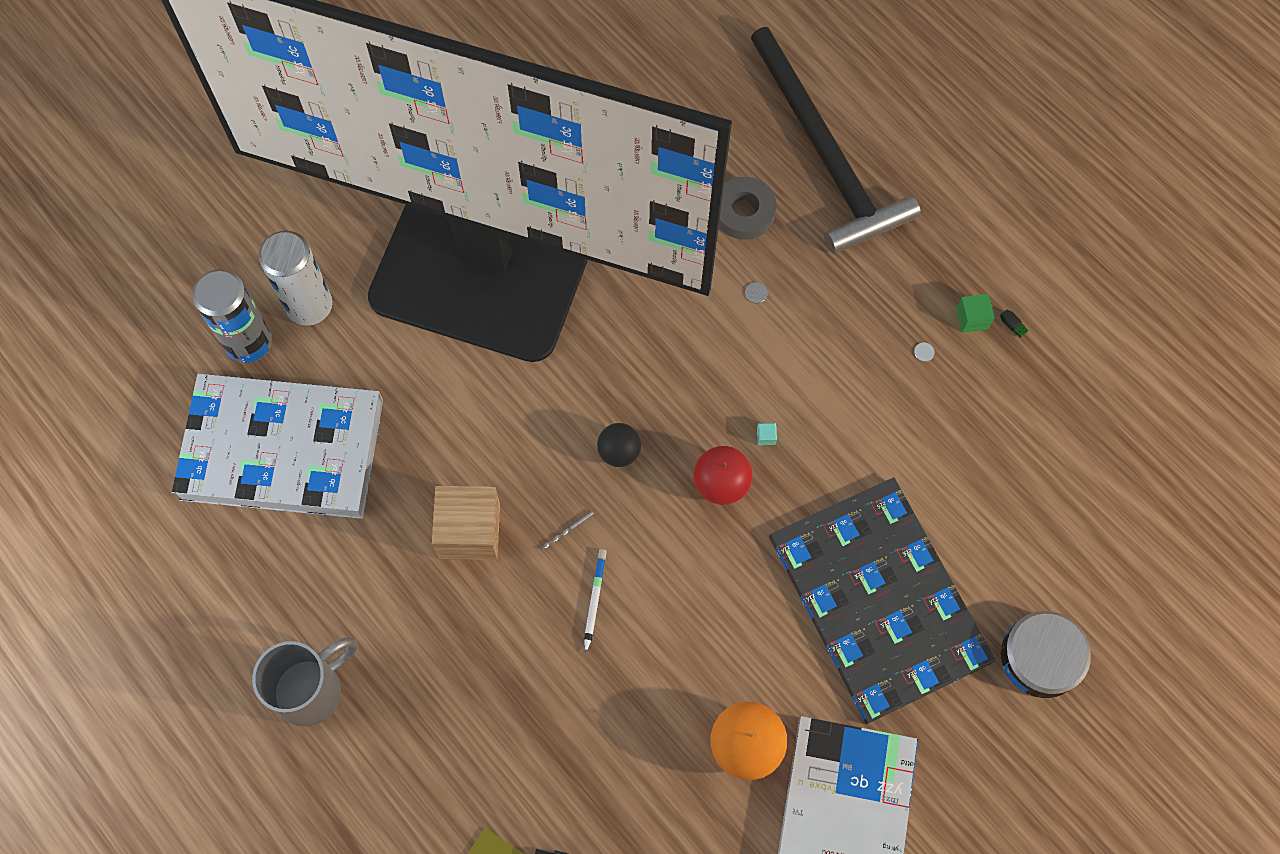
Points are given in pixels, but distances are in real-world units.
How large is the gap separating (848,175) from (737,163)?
0.130m

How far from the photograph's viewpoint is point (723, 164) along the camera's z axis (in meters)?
1.265

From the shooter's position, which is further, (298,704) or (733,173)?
(733,173)

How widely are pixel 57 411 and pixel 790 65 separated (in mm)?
920

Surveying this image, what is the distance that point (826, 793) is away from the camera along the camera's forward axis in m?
1.453

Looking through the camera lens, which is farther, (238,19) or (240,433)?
(240,433)

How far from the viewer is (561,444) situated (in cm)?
159.6

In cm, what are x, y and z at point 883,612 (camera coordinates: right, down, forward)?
(25.2, 19.2, 152.4)

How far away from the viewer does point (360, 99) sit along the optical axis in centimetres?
136.7

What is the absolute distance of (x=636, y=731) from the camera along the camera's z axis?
4.895ft

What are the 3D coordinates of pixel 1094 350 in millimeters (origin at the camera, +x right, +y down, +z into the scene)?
(506, -85, 1639)

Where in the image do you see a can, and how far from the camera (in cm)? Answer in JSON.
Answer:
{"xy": [295, 277], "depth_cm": 152.6}

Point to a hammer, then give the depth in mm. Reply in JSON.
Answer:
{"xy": [832, 157], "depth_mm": 1691}

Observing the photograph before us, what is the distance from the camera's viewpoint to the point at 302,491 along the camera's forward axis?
1.545 m

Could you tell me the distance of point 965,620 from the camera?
1.522m

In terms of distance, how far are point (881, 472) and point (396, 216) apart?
2.038ft

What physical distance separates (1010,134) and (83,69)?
1101mm

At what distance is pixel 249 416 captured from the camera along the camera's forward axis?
5.161 ft

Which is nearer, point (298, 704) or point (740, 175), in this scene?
point (298, 704)
